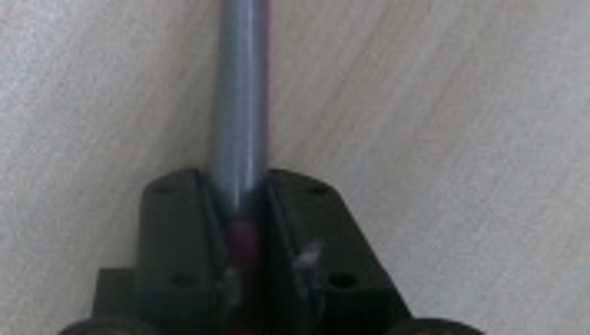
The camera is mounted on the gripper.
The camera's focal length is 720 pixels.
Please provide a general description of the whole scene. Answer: Two dark gripper fingers are visible at the bottom of the photo, with a slender grey rod-like object between them. The object extends upward to the top edge of the photo. Behind it is a pale, beige-grey surface with faint streaks.
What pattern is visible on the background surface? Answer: The surface bears faint diagonal streaks resembling wood grain.
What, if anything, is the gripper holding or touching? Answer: A slender grey rod-like object.
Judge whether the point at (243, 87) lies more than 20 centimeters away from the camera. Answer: no
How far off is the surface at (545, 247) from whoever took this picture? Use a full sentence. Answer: The distance between the lens and the surface at (545, 247) is 12.6 centimeters.
